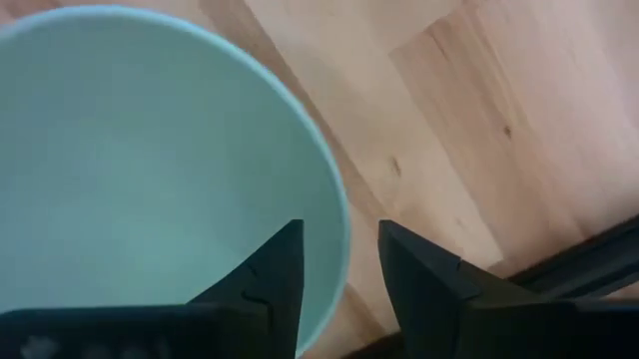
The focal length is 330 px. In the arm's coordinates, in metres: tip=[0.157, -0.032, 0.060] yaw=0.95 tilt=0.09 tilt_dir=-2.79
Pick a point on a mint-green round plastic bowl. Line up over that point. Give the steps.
Mint-green round plastic bowl: pixel (167, 160)
Going straight down, the gripper lands at: (347, 171)
Offset right in the picture ≈ -0.091 m
Offset up in the picture ≈ 0.010 m
Picture right, in the arm's axes = (cos(yaw), sin(yaw)) = (cos(0.95), sin(0.95)) = (0.582, 0.813)
Picture up, in the arm's axes = (-sin(yaw), cos(yaw)) = (-0.813, 0.582)
Move = offset right × picture right + offset up × picture up = -0.091 × (0.582, 0.813) + 0.010 × (-0.813, 0.582) = (-0.061, -0.068) m
Goal = tip + move = (0.157, -0.032) + (-0.061, -0.068) = (0.096, -0.100) m
Length of the move = √((-0.061)² + (-0.068)²) = 0.091 m
Lined up before the move (within 0.02 m)? 0.091 ≥ 0.02, so no
